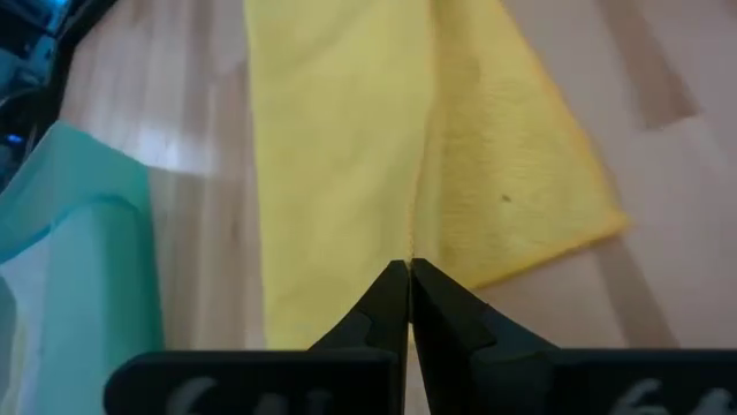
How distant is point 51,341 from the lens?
9.83 inches

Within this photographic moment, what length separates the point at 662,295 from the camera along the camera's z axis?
0.373ft

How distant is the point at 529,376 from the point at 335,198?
0.515 feet

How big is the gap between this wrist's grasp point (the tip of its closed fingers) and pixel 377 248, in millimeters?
62

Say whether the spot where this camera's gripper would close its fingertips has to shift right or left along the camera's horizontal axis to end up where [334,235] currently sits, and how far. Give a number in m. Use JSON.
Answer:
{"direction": "left", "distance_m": 0.029}

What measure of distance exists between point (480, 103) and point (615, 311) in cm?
9.7

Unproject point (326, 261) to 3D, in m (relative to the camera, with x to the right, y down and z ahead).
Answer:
(-0.022, 0.024, 0.184)

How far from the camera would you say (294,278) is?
0.633ft

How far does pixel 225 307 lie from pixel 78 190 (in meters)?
0.151

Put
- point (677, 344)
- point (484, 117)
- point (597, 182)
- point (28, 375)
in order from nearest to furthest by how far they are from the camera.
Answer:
point (677, 344) < point (597, 182) < point (484, 117) < point (28, 375)

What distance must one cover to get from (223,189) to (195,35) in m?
0.192

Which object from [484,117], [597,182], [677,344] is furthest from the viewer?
[484,117]

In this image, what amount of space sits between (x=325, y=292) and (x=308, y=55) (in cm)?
15.0

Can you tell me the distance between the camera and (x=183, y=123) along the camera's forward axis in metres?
0.316

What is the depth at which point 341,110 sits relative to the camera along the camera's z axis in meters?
0.207

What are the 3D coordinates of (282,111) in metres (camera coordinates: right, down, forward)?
(-0.056, -0.063, 0.234)

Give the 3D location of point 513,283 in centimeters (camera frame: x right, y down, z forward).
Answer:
(5.3, 2.7, 13.9)

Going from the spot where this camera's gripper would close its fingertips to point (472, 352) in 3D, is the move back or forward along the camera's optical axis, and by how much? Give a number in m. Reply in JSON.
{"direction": "back", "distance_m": 0.052}

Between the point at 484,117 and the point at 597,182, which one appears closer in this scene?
the point at 597,182

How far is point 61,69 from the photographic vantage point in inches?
22.01

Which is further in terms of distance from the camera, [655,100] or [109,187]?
[109,187]

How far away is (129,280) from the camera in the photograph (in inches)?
9.97

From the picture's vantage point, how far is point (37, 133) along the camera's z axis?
0.510 meters

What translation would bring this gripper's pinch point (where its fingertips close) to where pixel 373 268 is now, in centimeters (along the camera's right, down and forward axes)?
(-0.9, 0.6, 5.9)

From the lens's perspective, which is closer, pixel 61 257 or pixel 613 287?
pixel 613 287

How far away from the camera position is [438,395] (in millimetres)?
77
